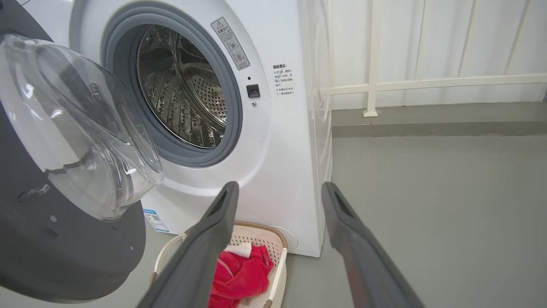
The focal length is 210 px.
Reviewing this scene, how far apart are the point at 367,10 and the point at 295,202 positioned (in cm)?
100.9

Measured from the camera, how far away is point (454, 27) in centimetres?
90.7

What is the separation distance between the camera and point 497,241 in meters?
0.511

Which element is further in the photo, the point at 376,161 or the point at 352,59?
the point at 352,59

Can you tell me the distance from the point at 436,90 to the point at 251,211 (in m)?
1.205

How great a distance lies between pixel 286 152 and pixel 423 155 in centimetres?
81.5

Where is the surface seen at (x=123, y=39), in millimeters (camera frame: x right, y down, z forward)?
(-293, -227, 407)

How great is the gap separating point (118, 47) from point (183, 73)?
0.297 metres

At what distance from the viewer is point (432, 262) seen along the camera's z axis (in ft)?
1.644

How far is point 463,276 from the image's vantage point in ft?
1.502

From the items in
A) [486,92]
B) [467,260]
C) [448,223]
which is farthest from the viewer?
[486,92]

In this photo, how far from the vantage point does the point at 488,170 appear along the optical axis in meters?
0.748

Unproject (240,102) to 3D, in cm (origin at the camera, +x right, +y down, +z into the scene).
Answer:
(-5.8, -9.7, 39.8)

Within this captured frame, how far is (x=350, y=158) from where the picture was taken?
0.979 metres

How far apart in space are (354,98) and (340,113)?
0.107 metres

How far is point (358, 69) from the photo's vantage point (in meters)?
1.101

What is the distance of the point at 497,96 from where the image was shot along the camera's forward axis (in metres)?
1.027

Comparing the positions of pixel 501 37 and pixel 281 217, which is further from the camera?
pixel 501 37

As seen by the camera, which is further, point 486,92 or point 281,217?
point 486,92

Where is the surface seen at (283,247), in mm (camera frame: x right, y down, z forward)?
(27, 203, 459)

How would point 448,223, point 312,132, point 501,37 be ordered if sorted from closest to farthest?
1. point 312,132
2. point 448,223
3. point 501,37

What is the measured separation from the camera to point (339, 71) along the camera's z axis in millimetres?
1136

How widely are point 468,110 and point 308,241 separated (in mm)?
1147
